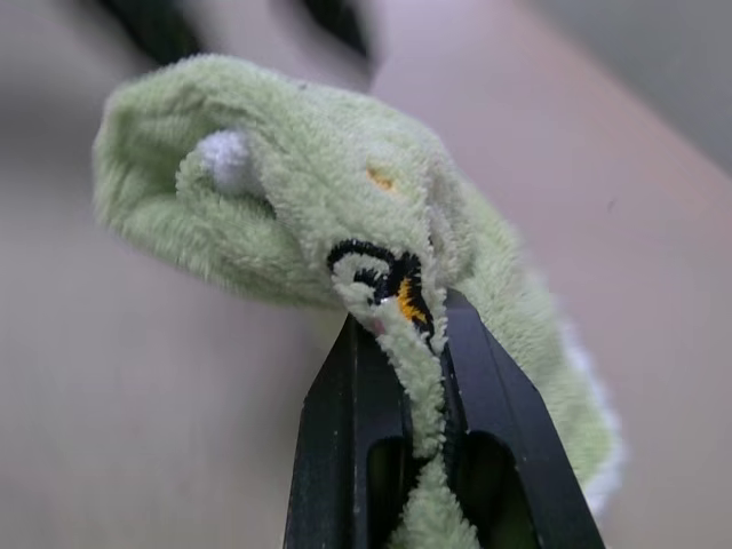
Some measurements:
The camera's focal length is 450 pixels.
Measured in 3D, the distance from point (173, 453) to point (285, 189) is 3 in.
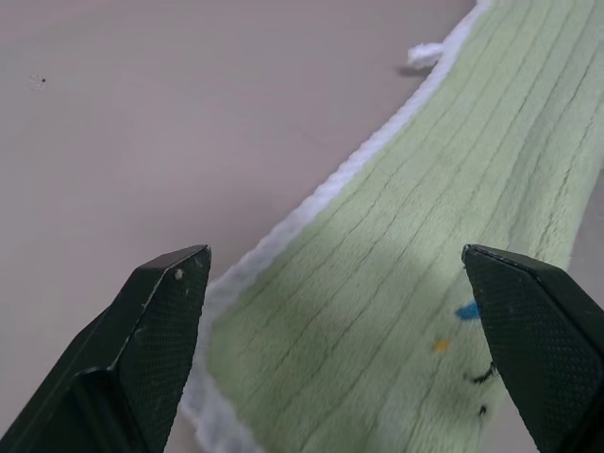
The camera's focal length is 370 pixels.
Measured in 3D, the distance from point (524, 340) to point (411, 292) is 3 in.
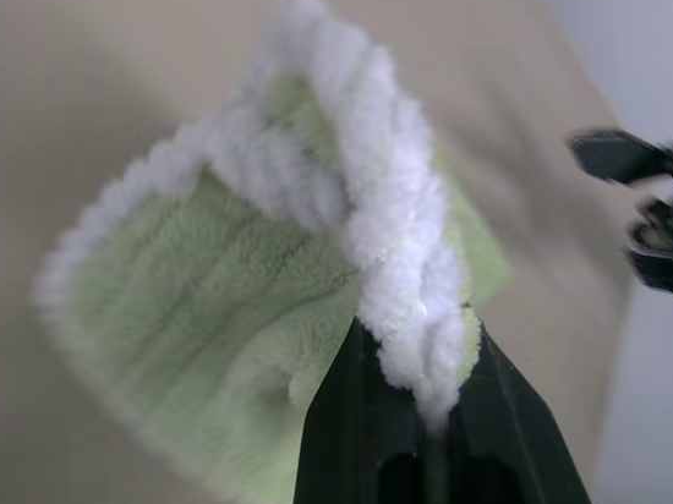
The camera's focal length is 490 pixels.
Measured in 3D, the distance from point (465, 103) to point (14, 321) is 12 in.
